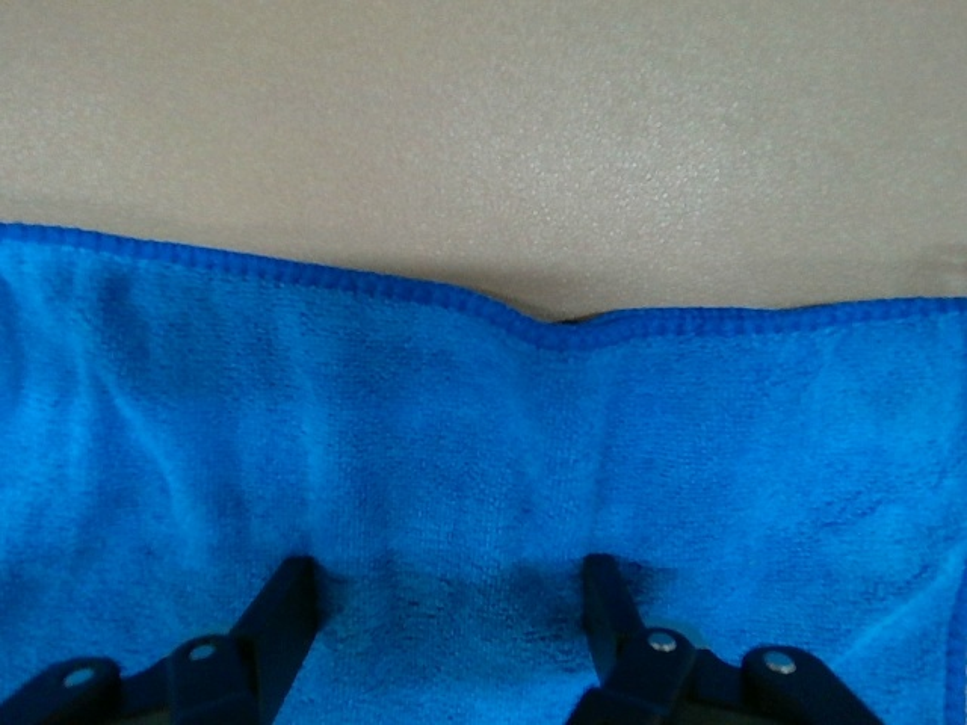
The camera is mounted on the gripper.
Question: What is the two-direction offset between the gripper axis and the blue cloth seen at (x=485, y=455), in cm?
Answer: right 1.0 cm and up 4.1 cm

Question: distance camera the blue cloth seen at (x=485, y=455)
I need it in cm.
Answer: 13.8 cm

